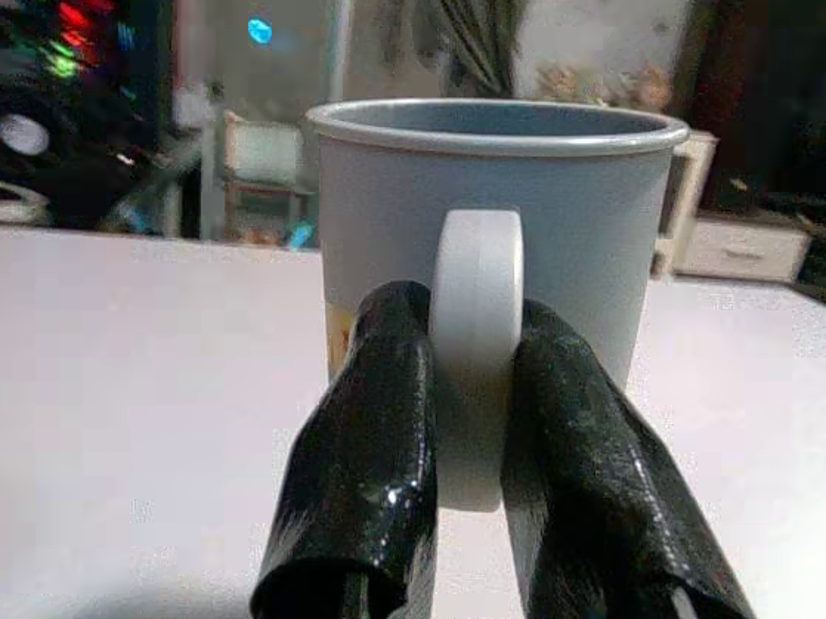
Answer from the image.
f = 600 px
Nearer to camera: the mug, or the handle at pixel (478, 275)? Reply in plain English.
Comparing how far the mug and the handle at pixel (478, 275) are from the camera, the nearer is the handle.

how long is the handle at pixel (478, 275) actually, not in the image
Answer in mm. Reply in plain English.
The longest measurement of the handle at pixel (478, 275) is around 45 mm.

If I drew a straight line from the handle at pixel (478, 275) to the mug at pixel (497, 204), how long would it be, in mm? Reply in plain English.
The distance separating the handle at pixel (478, 275) and the mug at pixel (497, 204) is roughly 25 mm.

